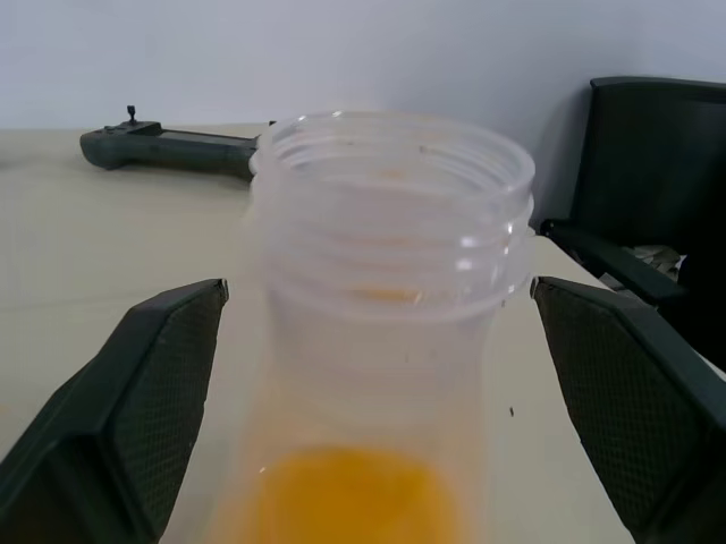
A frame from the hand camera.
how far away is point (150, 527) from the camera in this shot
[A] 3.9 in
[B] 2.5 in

B

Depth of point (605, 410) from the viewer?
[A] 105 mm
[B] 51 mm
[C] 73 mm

C

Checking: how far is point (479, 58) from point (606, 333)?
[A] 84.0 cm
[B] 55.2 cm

A

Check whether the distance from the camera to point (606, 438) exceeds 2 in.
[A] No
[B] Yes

B

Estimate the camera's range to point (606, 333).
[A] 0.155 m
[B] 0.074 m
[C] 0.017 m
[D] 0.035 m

B

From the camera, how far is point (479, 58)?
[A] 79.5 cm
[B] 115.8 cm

A

